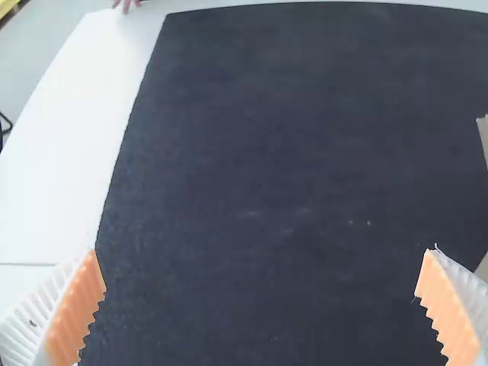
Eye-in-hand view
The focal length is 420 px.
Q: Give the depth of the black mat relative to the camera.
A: Maybe 0.499 metres.
